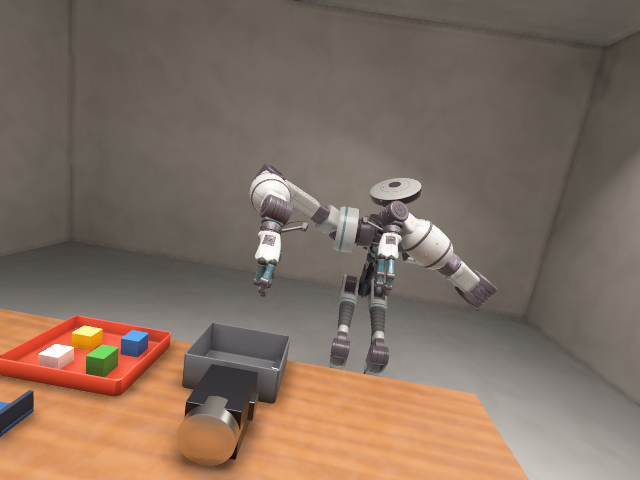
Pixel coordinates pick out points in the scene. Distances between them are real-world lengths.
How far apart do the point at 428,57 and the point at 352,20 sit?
94.3 cm

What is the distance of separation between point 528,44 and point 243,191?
11.871 ft

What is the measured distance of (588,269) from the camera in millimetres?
3269

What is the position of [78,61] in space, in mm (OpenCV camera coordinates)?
(-2878, -2127, 3883)

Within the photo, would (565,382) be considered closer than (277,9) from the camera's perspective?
Yes

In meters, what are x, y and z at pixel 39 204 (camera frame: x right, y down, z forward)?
(-3.259, -0.412, 3.785)

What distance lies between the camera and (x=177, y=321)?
270.9cm

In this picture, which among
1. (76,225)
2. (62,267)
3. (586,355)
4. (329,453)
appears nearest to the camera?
(329,453)

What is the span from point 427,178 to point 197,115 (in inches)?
112.73

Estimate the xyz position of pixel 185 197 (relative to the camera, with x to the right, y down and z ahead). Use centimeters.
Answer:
(-169.9, -53.7, 411.6)

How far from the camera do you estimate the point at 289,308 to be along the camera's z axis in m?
3.32

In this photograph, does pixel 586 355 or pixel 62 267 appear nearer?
pixel 586 355

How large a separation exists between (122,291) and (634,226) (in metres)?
4.67

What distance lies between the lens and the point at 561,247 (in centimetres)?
369.9

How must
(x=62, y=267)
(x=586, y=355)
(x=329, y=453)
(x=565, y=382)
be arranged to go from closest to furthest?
(x=329, y=453)
(x=565, y=382)
(x=586, y=355)
(x=62, y=267)

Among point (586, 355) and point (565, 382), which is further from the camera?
point (586, 355)

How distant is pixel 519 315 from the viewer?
4149 millimetres

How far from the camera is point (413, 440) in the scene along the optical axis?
766mm

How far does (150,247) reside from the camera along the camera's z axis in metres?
4.27

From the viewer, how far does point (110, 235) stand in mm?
4270

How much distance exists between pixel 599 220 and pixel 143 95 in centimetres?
517.7

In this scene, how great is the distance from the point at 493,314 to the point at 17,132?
5783 millimetres

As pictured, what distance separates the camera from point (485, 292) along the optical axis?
1199 mm
